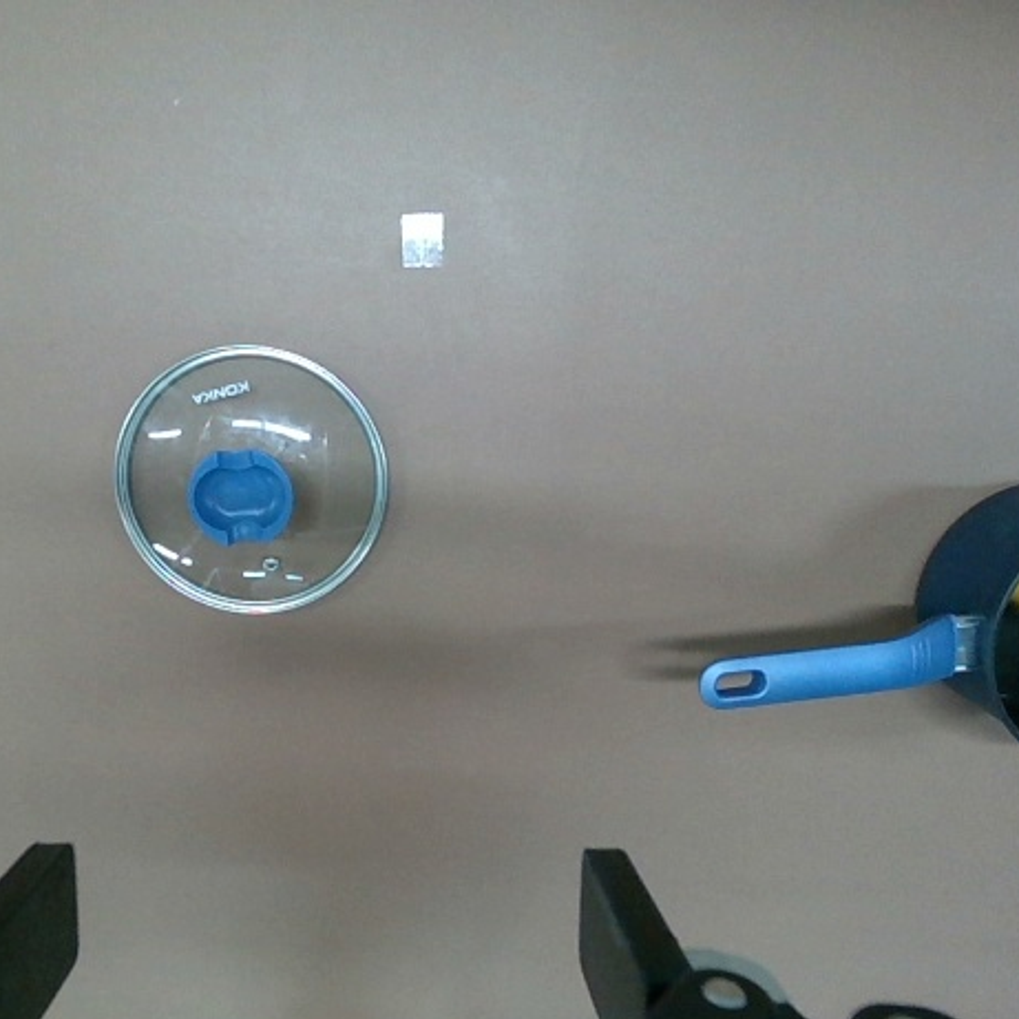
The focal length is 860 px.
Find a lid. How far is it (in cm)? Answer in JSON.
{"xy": [250, 458], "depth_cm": 49.4}
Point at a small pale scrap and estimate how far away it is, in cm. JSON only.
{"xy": [421, 230], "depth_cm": 50.9}
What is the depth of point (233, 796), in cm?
60.1
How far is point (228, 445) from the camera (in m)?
0.540
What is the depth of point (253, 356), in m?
0.527
